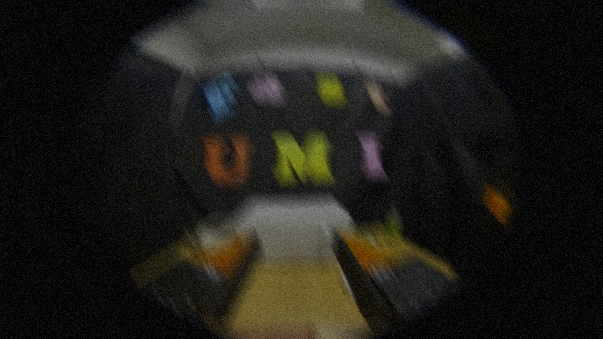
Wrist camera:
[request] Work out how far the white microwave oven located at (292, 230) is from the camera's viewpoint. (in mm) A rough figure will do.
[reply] 456 mm.
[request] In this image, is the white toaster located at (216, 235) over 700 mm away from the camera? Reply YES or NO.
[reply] NO.
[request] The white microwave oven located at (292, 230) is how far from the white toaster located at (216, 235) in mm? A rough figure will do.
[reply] 287 mm.
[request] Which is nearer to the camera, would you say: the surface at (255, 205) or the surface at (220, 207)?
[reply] The surface at (255, 205).
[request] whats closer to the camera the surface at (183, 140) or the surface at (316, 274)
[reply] The surface at (316, 274).
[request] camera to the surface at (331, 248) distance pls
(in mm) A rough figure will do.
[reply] 466 mm.
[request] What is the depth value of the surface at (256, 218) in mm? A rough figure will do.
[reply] 476 mm.
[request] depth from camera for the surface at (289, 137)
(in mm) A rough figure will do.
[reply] 905 mm.
